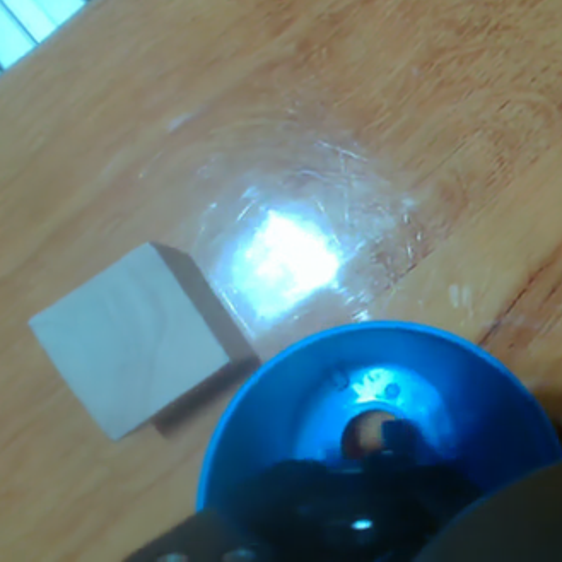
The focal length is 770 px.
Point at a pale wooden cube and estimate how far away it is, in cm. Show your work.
Location: (140, 337)
Edges: (97, 273), (180, 397)
Span in pixels = √((180 - 97)² + (397 - 273)²) = 149 px
True span ≈ 4.8 cm
Distance from the camera = focal length × true span / span in pixels = 770 × 4.8 / 149 = 24.8 cm
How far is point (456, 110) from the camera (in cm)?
30.5
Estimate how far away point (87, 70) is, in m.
0.311
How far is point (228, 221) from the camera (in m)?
0.304
